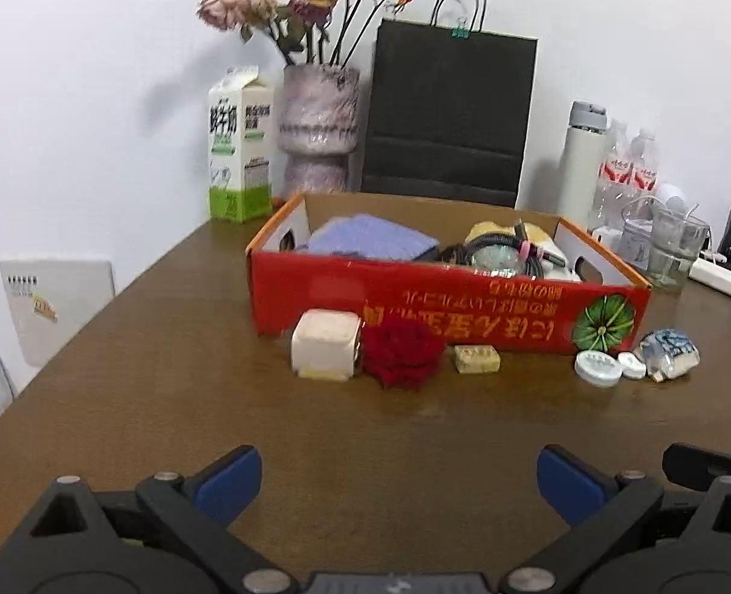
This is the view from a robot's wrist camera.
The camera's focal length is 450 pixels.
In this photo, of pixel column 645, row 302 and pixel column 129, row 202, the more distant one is pixel column 129, row 202.
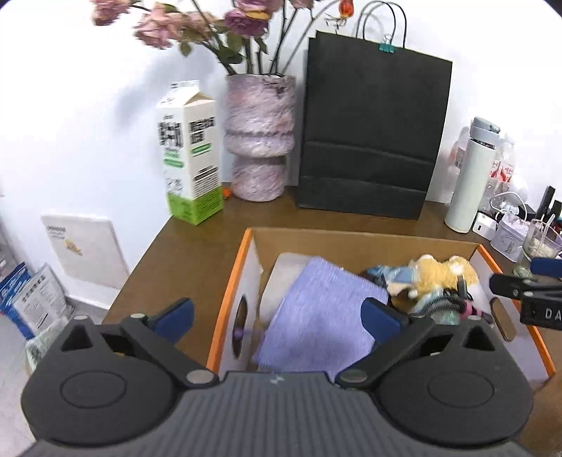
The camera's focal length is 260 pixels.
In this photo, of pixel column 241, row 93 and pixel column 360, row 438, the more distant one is pixel column 241, row 93.
